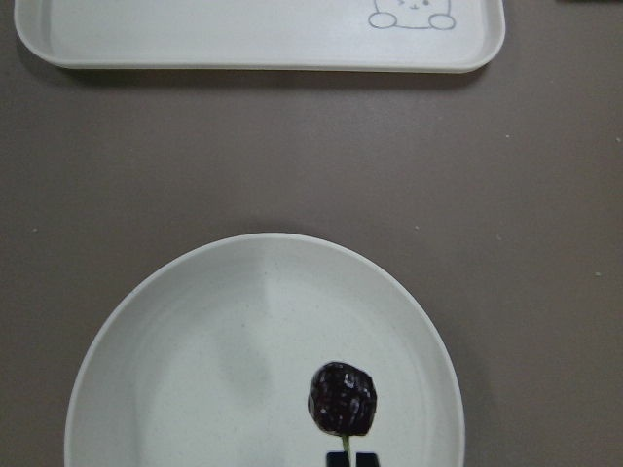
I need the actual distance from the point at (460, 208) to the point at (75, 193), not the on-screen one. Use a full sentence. The estimated distance from the point at (75, 193) to the point at (460, 208) is 23.5 cm.
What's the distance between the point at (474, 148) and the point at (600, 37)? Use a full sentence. In the real scene, the point at (474, 148) and the point at (600, 37) are separated by 13.2 cm, point to point.
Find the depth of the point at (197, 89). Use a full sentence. In this image, the depth of the point at (197, 89) is roughly 28.4 cm.
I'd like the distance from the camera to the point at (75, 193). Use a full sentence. The point at (75, 193) has a depth from the camera of 26.5 cm.
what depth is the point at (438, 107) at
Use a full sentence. Measured from the camera, the point at (438, 107) is 29.7 cm away.
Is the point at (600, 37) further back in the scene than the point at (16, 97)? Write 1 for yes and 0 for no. 1
